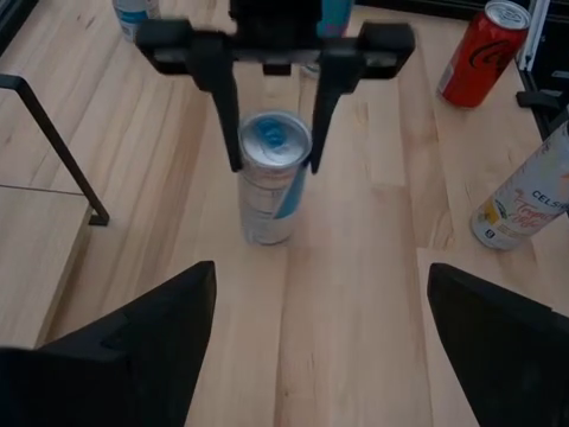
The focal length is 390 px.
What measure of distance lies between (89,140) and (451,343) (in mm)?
457

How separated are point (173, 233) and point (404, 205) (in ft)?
0.844

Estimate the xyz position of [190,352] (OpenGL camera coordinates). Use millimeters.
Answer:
(-20, -30, -84)

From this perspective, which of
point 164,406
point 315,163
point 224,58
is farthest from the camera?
point 315,163

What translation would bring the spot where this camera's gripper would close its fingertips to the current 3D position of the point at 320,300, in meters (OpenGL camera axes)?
(0.022, -0.065, -0.265)

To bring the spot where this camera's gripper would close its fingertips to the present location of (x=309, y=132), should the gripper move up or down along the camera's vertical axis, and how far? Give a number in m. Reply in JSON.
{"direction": "up", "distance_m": 0.079}

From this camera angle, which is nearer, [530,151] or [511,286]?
[511,286]

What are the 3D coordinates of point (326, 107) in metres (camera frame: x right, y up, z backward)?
(0.028, 0.071, -0.258)

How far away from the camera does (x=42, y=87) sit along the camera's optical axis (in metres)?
0.482

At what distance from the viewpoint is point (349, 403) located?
13.01 inches

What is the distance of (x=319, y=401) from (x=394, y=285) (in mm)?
135

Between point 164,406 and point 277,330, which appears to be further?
point 277,330

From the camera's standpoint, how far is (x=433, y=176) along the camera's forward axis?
0.465 metres

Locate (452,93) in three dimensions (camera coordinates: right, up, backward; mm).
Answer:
(229, 164, -517)

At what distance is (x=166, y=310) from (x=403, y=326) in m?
0.339

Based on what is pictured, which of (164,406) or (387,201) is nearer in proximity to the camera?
(164,406)

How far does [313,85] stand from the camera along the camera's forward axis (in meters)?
0.525

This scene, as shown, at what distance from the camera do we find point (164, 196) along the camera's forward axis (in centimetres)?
41.8

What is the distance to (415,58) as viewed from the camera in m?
0.575

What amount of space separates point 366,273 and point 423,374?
4.22 inches

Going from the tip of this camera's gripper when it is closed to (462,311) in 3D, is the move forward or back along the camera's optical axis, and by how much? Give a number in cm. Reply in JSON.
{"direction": "back", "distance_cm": 2.0}

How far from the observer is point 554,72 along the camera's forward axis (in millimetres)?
697

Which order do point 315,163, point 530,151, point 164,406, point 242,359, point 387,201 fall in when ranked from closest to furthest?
1. point 164,406
2. point 315,163
3. point 242,359
4. point 387,201
5. point 530,151

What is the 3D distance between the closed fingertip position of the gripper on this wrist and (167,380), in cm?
5.2

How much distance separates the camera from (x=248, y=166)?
0.861 feet

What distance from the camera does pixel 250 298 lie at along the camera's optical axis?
37.0 centimetres

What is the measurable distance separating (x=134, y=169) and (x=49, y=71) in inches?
7.76
